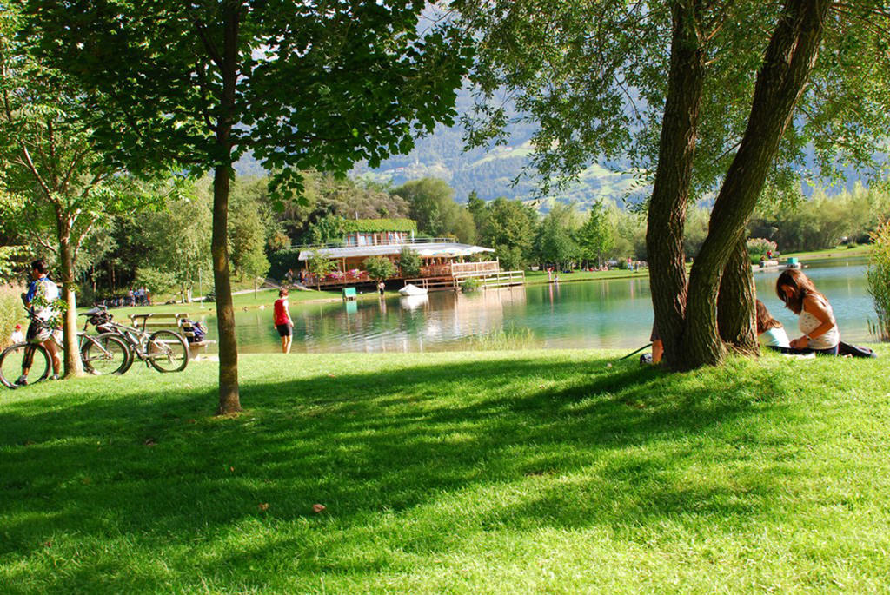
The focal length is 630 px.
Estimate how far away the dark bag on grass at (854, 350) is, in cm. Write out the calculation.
Endpoints: (837, 347), (876, 356)
True span ≈ 39.5 cm
Span in pixels = sqrt((876 - 837)^2 + (356 - 347)^2) = 40 px
Distance = focal length * true span / span in pixels = 630 * 39.5 / 40 = 622.1 cm
